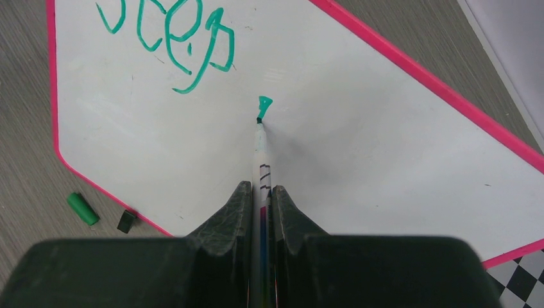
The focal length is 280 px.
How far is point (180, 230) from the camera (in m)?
0.296
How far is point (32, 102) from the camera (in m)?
0.321
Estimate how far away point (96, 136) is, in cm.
25.3
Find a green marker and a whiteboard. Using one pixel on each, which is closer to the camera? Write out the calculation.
Green marker: pixel (78, 203), depth: about 31.2 cm
Whiteboard: pixel (390, 167), depth: about 17.4 cm
Comparison: 17.4 < 31.2
Closer to the camera: whiteboard
